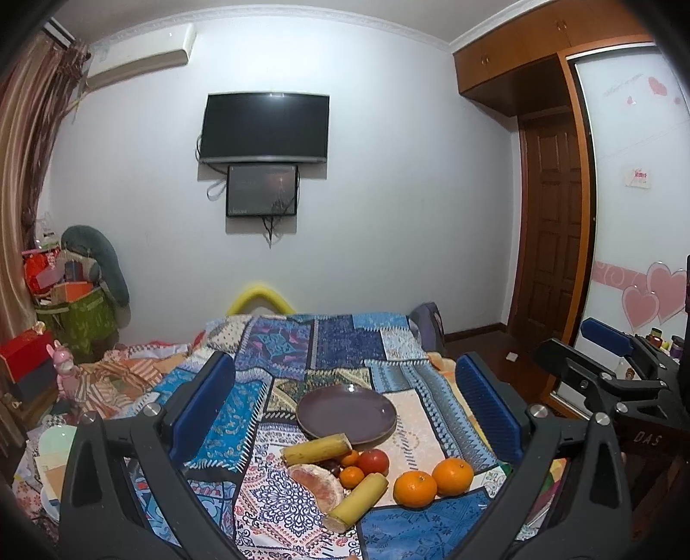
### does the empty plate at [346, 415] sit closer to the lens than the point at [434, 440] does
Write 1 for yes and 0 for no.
0

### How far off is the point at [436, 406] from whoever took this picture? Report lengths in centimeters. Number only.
49.7

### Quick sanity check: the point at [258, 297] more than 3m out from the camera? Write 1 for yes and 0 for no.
0

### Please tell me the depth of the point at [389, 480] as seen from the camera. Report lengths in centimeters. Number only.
31.7

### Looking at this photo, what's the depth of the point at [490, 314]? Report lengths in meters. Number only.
2.134

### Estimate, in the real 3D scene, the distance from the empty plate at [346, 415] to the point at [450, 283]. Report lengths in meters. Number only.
1.649

